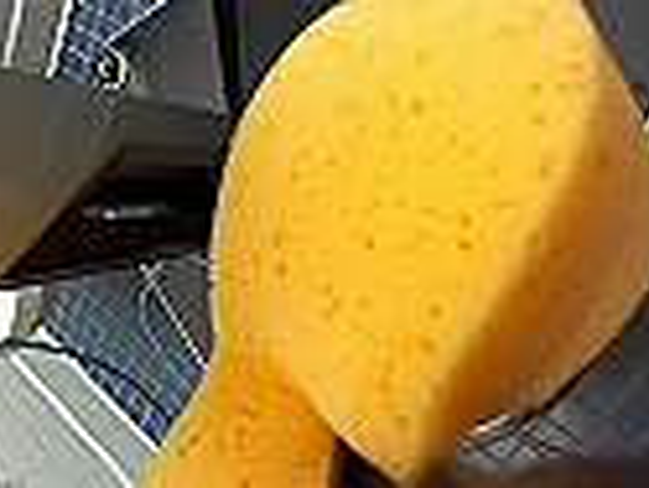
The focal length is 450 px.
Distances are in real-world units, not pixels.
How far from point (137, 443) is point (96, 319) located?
31.0 centimetres

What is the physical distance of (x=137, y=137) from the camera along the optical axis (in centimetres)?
19.2

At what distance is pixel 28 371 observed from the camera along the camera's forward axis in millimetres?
1017

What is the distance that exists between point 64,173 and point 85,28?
3.496 feet

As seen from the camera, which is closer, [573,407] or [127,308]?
[573,407]

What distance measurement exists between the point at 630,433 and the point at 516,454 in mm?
151

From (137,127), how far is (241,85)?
383 millimetres

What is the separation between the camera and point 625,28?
346mm

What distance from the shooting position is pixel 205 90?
0.534 m

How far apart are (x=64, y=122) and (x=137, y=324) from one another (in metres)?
0.920

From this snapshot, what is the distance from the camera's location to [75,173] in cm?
16.6

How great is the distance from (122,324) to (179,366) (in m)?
0.193

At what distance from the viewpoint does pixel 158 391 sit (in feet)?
3.249

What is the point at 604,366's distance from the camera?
0.641 meters

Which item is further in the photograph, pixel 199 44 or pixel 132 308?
pixel 132 308

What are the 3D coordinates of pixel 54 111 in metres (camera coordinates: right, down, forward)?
(-0.097, -0.048, 0.158)

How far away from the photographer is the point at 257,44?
0.545 metres

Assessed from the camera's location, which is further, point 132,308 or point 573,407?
point 132,308

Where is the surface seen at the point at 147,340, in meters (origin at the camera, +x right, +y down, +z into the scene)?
(-0.393, 0.214, 0.986)

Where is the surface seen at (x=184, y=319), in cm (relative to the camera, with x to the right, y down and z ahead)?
(-17.1, 9.2, 54.4)

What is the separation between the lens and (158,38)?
0.569 m
